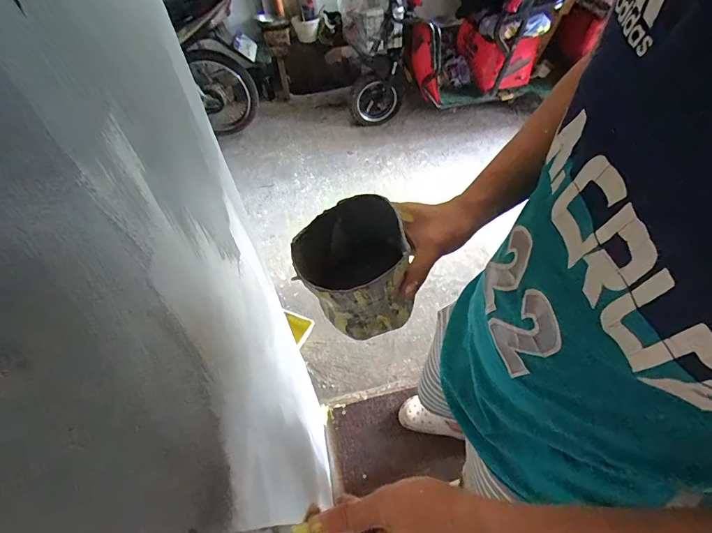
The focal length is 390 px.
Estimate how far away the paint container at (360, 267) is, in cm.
34.4
